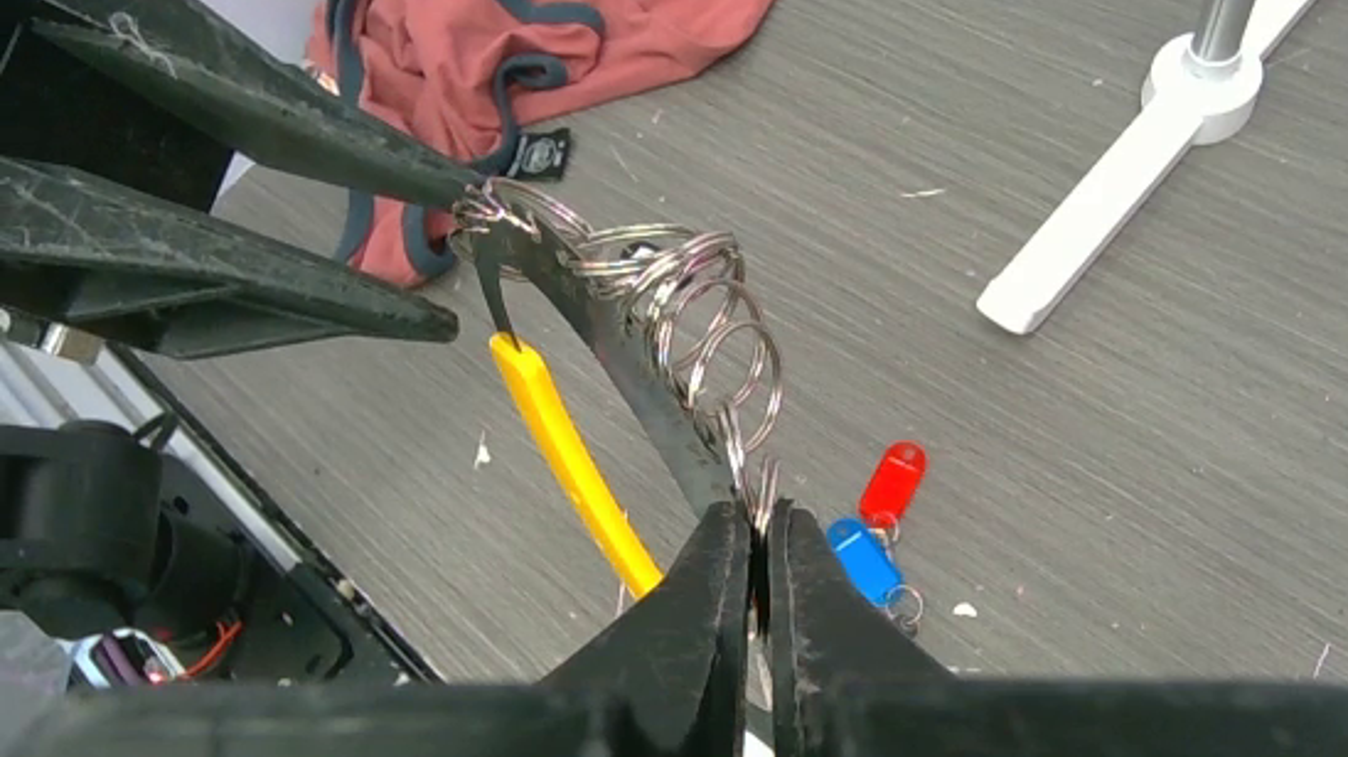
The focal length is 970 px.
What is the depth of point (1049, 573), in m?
0.452
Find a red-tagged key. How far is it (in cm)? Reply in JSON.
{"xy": [894, 485], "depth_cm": 48.1}
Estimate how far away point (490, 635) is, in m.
0.499
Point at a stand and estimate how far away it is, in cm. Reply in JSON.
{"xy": [1206, 79], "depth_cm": 50.3}
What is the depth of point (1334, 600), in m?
0.421
